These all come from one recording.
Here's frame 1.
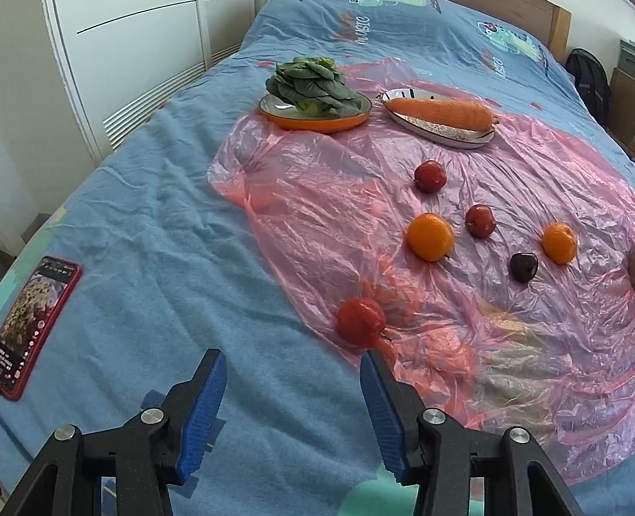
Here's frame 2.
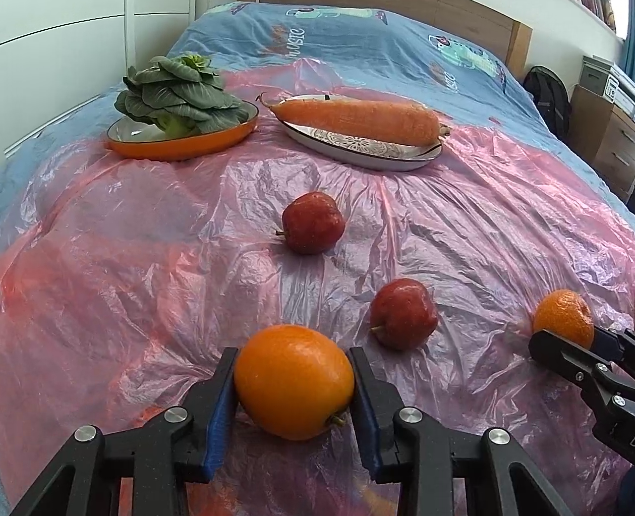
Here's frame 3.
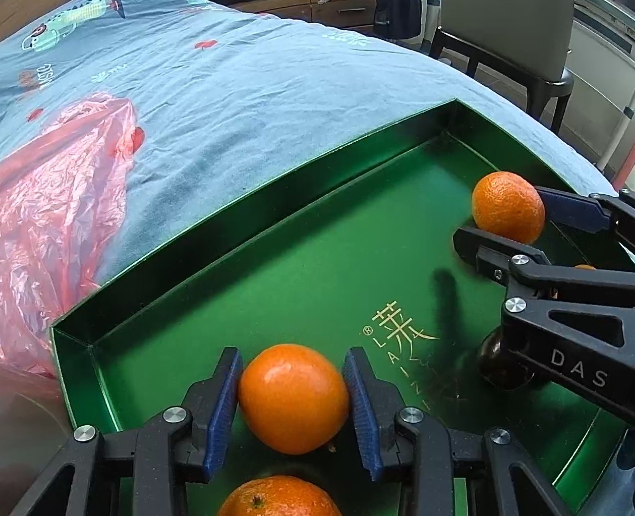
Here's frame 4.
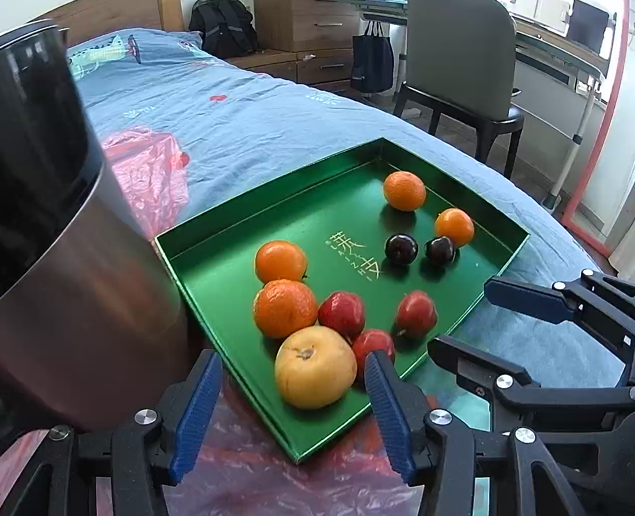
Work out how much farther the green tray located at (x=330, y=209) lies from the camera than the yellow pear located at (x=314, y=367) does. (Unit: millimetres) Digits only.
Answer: 154
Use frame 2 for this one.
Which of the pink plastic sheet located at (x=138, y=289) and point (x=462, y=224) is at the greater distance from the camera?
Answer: point (x=462, y=224)
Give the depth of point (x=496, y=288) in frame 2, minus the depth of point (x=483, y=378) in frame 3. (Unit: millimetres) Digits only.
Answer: 50
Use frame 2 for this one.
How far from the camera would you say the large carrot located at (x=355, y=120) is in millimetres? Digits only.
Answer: 290
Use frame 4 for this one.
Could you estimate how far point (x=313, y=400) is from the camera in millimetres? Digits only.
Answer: 166
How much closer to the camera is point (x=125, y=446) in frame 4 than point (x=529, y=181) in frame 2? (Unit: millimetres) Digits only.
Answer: 274
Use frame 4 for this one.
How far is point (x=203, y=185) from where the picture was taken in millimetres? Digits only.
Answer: 344
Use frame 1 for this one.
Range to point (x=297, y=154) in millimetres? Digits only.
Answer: 335
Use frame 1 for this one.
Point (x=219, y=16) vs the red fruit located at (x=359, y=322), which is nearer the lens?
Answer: red fruit located at (x=359, y=322)
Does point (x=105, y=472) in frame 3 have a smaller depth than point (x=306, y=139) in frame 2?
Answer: yes
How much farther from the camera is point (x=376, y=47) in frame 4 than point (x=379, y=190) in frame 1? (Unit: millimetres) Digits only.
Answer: 1058
